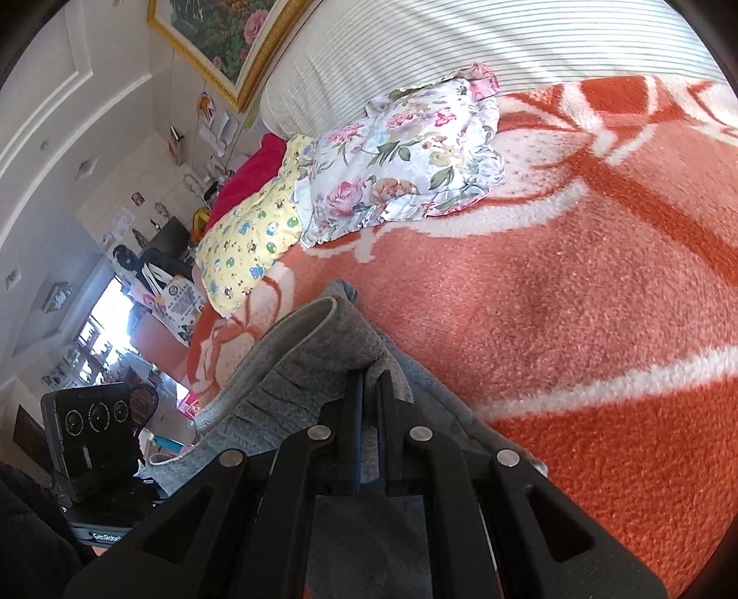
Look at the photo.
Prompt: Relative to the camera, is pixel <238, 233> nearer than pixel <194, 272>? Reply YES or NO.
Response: YES

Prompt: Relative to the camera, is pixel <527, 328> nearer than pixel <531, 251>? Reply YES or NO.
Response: YES

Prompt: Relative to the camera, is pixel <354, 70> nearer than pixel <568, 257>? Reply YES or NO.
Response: NO

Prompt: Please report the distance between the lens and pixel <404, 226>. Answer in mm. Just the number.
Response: 389

